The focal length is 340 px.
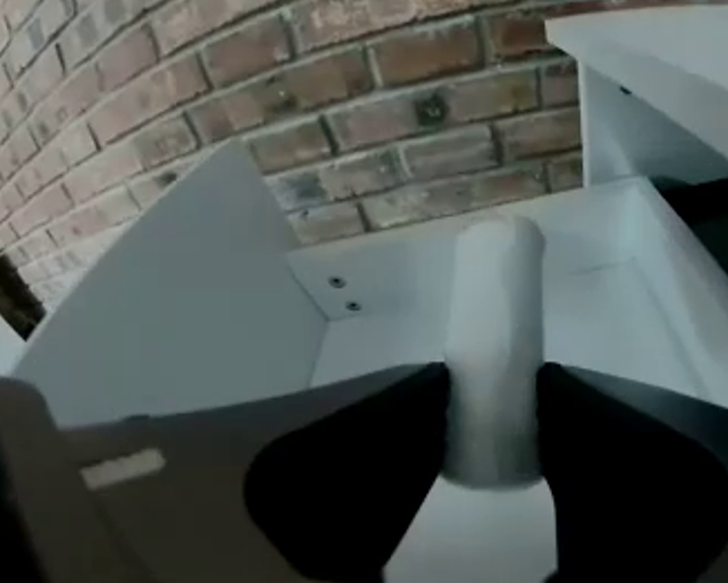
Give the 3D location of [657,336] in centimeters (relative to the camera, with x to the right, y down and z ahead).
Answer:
(19.6, 4.4, 17.9)

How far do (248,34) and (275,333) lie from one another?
0.30 metres

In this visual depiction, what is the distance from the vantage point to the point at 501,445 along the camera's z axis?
10.2 cm

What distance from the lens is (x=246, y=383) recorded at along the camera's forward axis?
0.830 ft

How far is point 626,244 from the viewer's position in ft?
0.69

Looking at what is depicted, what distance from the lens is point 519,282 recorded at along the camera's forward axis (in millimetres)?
96

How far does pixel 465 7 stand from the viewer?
0.24 metres

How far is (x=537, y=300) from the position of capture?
96mm

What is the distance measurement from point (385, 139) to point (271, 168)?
0.15m

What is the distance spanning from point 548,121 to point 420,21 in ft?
0.58

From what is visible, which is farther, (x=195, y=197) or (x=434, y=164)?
(x=434, y=164)

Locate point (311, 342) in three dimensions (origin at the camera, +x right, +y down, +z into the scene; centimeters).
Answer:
(-4.7, 4.6, 32.3)

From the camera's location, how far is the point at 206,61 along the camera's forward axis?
0.34 m

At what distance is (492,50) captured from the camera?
0.26 metres

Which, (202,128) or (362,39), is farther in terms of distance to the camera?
(202,128)

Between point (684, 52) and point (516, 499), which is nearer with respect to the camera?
point (684, 52)

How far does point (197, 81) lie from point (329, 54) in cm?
17.1

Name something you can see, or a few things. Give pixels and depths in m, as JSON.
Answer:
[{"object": "white cylinder", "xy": [499, 318], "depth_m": 0.096}, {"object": "open white desk drawer", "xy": [657, 304], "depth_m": 0.182}]
